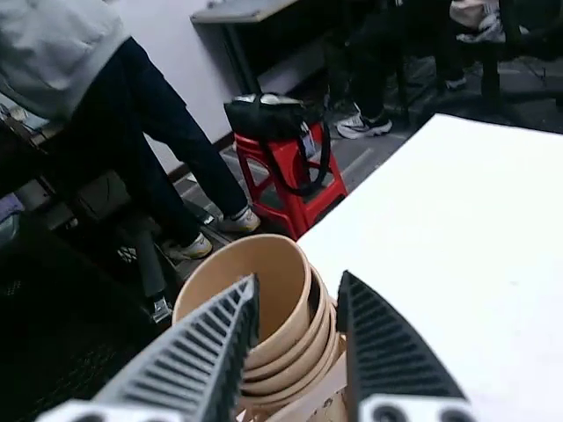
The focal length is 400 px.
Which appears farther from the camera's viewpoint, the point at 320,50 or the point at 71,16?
the point at 320,50

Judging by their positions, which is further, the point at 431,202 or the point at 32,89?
the point at 32,89

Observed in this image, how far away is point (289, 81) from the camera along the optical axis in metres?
2.479

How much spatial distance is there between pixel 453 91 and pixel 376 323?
2247mm

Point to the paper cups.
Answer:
(273, 264)

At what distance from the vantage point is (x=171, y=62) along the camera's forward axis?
2071mm

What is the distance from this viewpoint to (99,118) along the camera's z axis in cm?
115.0

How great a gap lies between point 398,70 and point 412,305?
180.3cm

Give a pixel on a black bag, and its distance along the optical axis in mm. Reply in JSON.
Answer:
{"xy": [273, 118], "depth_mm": 1380}

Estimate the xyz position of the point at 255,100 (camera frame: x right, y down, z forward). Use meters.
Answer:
(-0.098, -0.398, 1.421)

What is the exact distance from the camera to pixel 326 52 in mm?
2340

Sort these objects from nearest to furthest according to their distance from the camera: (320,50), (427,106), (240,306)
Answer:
(240,306) → (427,106) → (320,50)

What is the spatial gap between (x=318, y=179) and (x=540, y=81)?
1215 millimetres

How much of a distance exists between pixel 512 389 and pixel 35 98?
1.184 meters

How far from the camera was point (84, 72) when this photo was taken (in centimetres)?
102.5

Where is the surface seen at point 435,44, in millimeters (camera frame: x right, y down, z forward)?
(624, -687, 1637)

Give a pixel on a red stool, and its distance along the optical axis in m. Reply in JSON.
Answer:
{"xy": [290, 180], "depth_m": 1.506}

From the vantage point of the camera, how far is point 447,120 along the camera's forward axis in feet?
1.978

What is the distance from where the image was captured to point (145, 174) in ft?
4.404

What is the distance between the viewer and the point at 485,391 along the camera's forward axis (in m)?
0.315
